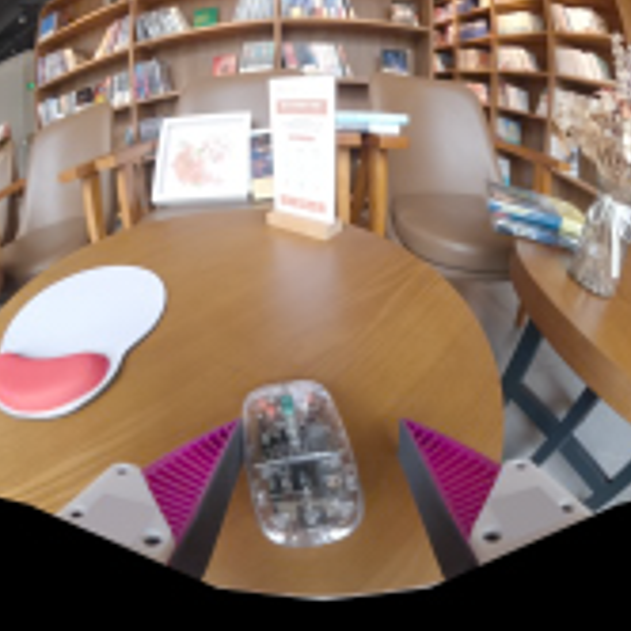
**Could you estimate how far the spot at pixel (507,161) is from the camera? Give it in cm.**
240.7

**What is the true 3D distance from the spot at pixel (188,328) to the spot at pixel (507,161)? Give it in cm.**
313.7

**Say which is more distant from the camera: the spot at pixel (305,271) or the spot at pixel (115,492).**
spot at pixel (305,271)

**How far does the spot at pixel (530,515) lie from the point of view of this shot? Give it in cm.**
6.6

